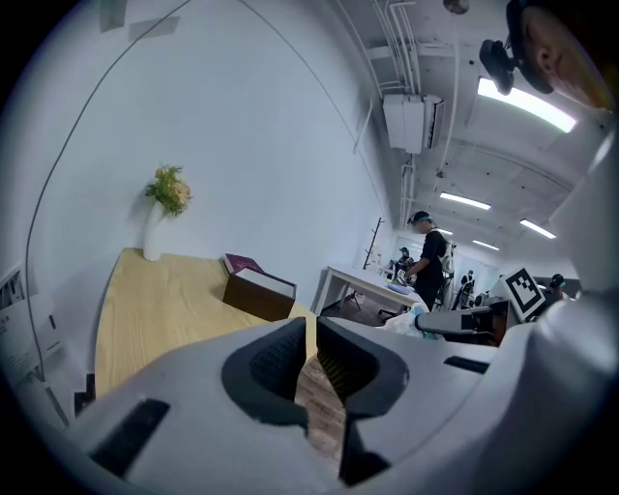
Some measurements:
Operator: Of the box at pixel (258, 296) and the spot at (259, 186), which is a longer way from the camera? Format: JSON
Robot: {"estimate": "spot at (259, 186)"}
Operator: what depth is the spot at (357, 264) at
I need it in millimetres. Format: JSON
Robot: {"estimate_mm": 2436}
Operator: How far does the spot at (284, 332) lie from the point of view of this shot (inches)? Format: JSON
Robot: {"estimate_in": 3.2}
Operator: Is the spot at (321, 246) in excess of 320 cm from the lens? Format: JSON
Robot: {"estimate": false}
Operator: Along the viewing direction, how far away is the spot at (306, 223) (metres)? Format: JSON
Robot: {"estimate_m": 1.094}
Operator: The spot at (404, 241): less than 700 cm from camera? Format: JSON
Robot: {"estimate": true}
